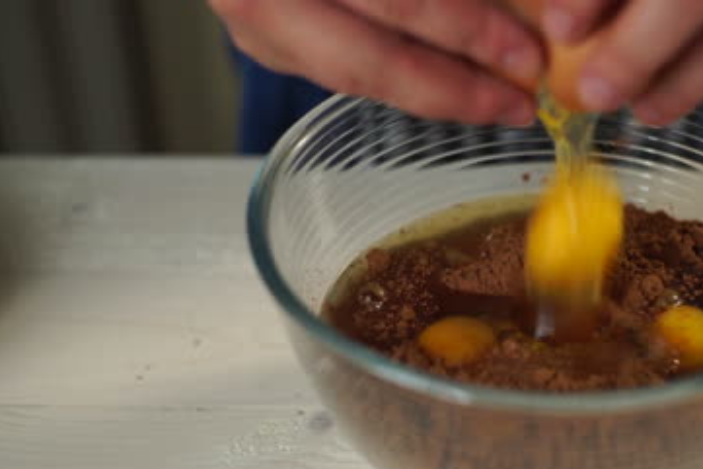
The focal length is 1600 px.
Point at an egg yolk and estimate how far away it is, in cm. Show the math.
Pixel: (573, 236)
Endpoints: (555, 296), (596, 164)
Apparent span = sqrt((596 - 555)^2 + (296 - 164)^2) = 138 px
True span ≈ 5.0 cm
Distance from the camera = focal length * true span / apparent span = 1600 * 5.0 / 138 = 58.0 cm
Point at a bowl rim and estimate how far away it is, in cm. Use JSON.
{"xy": [563, 399], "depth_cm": 47.0}
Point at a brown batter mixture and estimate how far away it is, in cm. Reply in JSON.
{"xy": [602, 339], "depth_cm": 54.8}
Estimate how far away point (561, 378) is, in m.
0.521
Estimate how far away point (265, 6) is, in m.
0.522
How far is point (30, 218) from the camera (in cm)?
72.5
